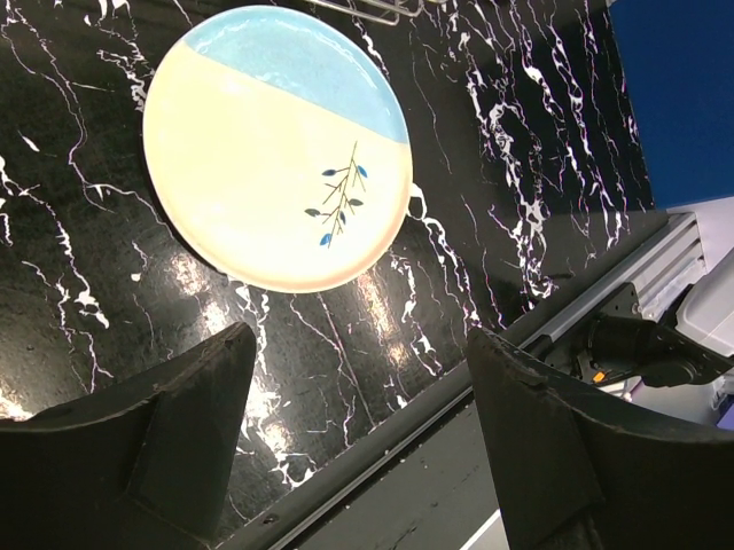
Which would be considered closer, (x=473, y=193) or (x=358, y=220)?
(x=358, y=220)

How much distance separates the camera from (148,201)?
29.2cm

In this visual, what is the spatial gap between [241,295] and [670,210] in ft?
2.139

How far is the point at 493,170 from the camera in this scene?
45.7cm

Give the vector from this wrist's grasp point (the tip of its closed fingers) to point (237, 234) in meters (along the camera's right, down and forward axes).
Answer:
(-0.090, -0.051, 0.164)

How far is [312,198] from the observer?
343mm

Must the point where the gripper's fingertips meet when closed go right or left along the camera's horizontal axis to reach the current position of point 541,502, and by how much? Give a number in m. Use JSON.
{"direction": "right", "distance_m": 0.037}

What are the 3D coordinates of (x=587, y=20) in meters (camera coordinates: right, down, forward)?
(0.268, -0.317, 0.540)

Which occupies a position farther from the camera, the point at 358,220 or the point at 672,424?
the point at 358,220

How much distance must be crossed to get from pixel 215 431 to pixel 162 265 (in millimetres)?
217

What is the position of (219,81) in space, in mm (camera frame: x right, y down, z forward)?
(-103, -137, 308)

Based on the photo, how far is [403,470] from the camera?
0.396 metres

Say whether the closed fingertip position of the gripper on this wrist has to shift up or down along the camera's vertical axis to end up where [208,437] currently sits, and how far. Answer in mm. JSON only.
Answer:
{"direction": "down", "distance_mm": 18}

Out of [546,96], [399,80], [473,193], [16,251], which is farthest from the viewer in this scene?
[546,96]

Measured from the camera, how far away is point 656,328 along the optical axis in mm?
458

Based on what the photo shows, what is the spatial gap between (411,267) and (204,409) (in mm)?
312

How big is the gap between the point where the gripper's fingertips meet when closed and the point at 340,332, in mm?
219

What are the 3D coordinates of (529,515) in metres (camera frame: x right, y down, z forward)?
(0.035, 0.051, 0.096)

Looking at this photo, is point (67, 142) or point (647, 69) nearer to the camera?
point (67, 142)

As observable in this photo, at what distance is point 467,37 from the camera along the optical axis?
1.434 feet

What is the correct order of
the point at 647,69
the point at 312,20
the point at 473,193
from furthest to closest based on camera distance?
the point at 647,69, the point at 473,193, the point at 312,20

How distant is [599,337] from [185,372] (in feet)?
1.682

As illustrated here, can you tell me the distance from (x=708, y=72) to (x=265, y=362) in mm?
597

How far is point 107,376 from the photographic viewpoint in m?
0.280

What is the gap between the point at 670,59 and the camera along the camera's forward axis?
0.542m

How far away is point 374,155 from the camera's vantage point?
0.372 metres

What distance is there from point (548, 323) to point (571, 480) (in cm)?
46.7
